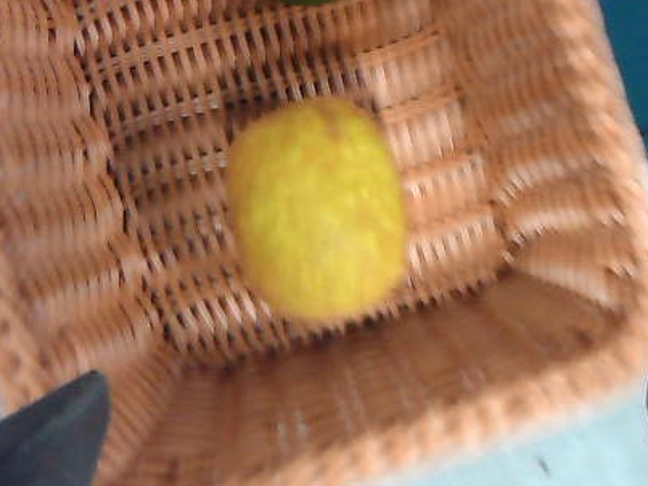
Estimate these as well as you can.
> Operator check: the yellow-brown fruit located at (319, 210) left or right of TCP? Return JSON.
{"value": "left"}
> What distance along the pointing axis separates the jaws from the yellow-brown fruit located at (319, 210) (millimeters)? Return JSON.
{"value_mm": 104}
